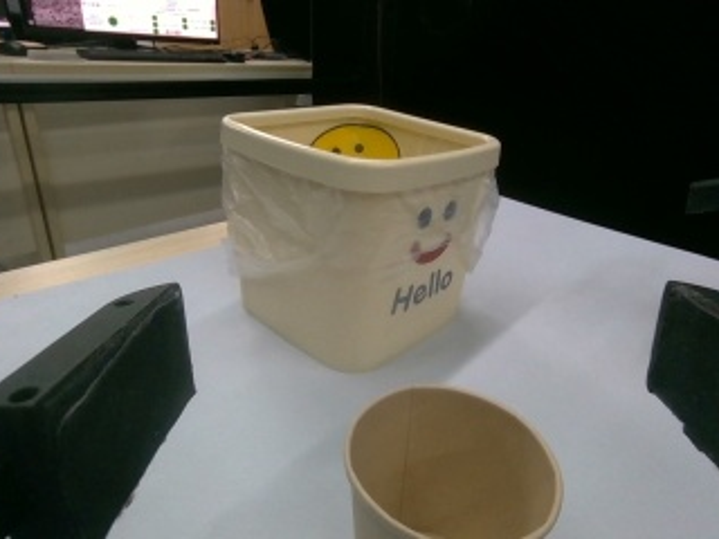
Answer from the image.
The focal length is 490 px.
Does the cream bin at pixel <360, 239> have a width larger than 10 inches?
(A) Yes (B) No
(B) No
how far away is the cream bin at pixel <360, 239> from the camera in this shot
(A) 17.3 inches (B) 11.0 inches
(B) 11.0 inches
